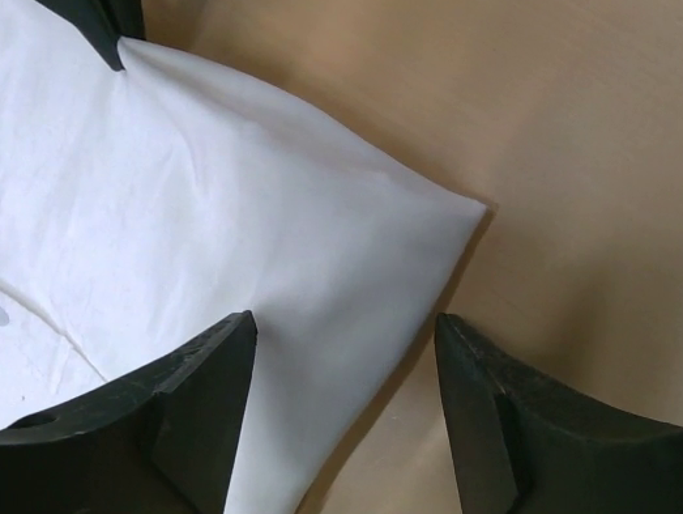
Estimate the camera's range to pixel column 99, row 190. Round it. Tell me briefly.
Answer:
Around 7 inches.
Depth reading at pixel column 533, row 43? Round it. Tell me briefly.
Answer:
The depth is 5 inches.
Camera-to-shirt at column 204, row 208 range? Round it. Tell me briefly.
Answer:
Its depth is about 6 inches.
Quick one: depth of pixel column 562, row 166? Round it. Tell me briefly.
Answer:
That's 5 inches.
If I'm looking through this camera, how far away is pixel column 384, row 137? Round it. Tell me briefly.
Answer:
Estimated at 6 inches.
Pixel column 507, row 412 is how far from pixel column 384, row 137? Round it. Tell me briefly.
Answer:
About 4 inches, straight-line.
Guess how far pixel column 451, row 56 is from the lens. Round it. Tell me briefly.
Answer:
It's 6 inches away.
